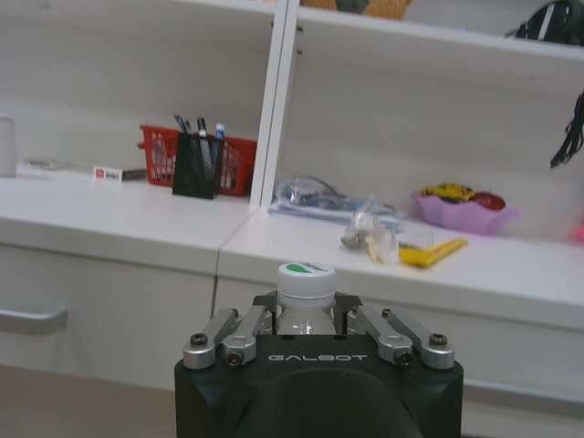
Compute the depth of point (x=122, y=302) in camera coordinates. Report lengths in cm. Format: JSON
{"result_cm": 34}
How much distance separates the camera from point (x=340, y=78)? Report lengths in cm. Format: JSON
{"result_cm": 81}
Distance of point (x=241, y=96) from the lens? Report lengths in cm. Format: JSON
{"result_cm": 83}
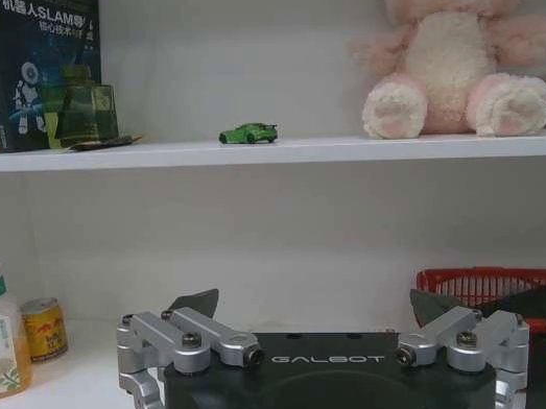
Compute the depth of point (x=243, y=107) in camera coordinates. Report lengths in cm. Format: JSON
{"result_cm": 68}
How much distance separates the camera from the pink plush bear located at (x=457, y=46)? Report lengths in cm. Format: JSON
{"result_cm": 48}
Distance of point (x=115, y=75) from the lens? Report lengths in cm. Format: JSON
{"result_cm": 71}
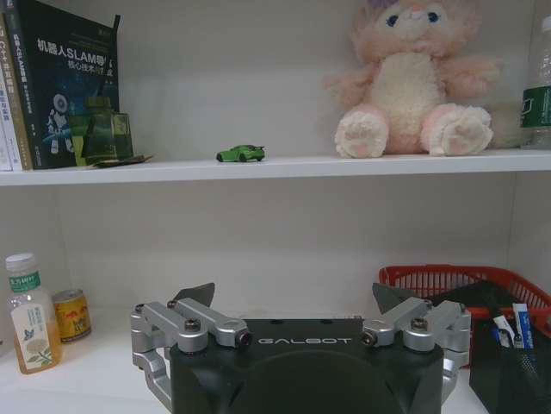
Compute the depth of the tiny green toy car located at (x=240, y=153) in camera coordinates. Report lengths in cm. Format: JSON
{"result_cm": 49}
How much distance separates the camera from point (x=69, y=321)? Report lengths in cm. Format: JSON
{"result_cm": 65}
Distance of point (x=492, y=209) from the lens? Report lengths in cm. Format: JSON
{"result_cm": 64}
